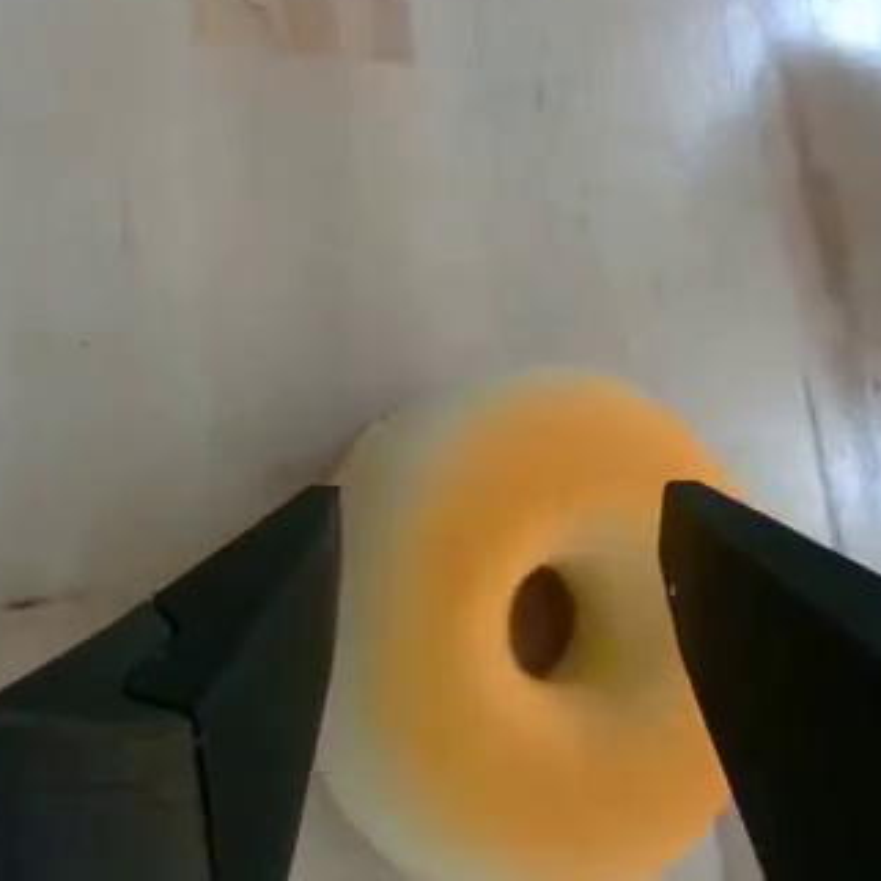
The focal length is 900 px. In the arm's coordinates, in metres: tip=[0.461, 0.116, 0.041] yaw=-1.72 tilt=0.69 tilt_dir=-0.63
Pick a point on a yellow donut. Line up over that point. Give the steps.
Yellow donut: pixel (511, 772)
Where the gripper would land: (463, 546)
Error right in the picture ≈ 0.008 m
Error up in the picture ≈ -0.031 m
Picture right, in the arm's axes = (cos(yaw), sin(yaw)) = (cos(-1.72), sin(-1.72)) = (-0.149, -0.989)
Picture up, in the arm's axes = (-sin(yaw), cos(yaw)) = (0.989, -0.149)
Move = error right × picture right + error up × picture up = 0.008 × (-0.149, -0.989) + (-0.031) × (0.989, -0.149) = (-0.032, -0.003) m
New position = tip + move = (0.461, 0.116) + (-0.032, -0.003) = (0.429, 0.113) m
Length of the move = √((-0.032)² + (-0.003)²) = 0.032 m
Lined up before moving (within 0.02 m)? 0.032 ≥ 0.02, so no
